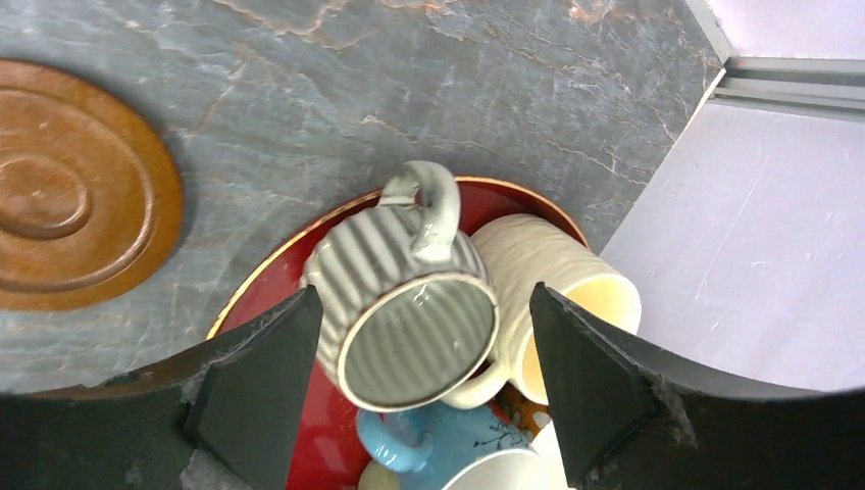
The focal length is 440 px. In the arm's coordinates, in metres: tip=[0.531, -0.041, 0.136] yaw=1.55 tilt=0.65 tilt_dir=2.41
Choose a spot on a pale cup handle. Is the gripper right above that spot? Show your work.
Pale cup handle: at (424, 178)
Going straight down, the gripper lands at: (354, 221)
Gap right in the picture ≈ 0.024 m
Gap up in the picture ≈ 0.026 m
Picture right, in the arm's axes = (cos(yaw), sin(yaw)) = (cos(1.55), sin(1.55)) = (0.021, 1.000)
Picture up, in the arm's axes = (-sin(yaw), cos(yaw)) = (-1.000, 0.021)
Move = gap right × picture right + gap up × picture up = 0.024 × (0.021, 1.000) + 0.026 × (-1.000, 0.021) = (-0.025, 0.025) m
Goal = tip + move = (0.531, -0.041) + (-0.025, 0.025) = (0.506, -0.016) m
Distance to move = √((-0.025)² + 0.025²) = 0.035 m
Lined up (within 0.02 m)? 0.035 ≥ 0.02, so no
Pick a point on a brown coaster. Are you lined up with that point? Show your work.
Brown coaster: at (91, 191)
Going straight down, the gripper lands at: (354, 221)
Gap right in the picture ≈ -0.109 m
Gap up in the picture ≈ 0.019 m
Picture right, in the arm's axes = (cos(yaw), sin(yaw)) = (cos(1.55), sin(1.55)) = (0.021, 1.000)
Picture up, in the arm's axes = (-sin(yaw), cos(yaw)) = (-1.000, 0.021)
Move = gap right × picture right + gap up × picture up = -0.109 × (0.021, 1.000) + 0.019 × (-1.000, 0.021) = (-0.021, -0.109) m
Goal = tip + move = (0.531, -0.041) + (-0.021, -0.109) = (0.510, -0.150) m
Distance to move = √((-0.021)² + (-0.109)²) = 0.111 m
Lined up (within 0.02 m)? 0.111 ≥ 0.02, so no
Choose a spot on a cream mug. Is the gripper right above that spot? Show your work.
Cream mug: at (395, 270)
Going straight down, the gripper lands at: (354, 221)
Gap right in the picture ≈ 0.006 m
Gap up in the picture ≈ -0.012 m
Picture right, in the arm's axes = (cos(yaw), sin(yaw)) = (cos(1.55), sin(1.55)) = (0.021, 1.000)
Picture up, in the arm's axes = (-sin(yaw), cos(yaw)) = (-1.000, 0.021)
Move = gap right × picture right + gap up × picture up = 0.006 × (0.021, 1.000) + (-0.012) × (-1.000, 0.021) = (0.012, 0.006) m
Goal = tip + move = (0.531, -0.041) + (0.012, 0.006) = (0.543, -0.035) m
Distance to move = √(0.012² + 0.006²) = 0.013 m
Lined up (within 0.02 m)? 0.013 < 0.02, so yes
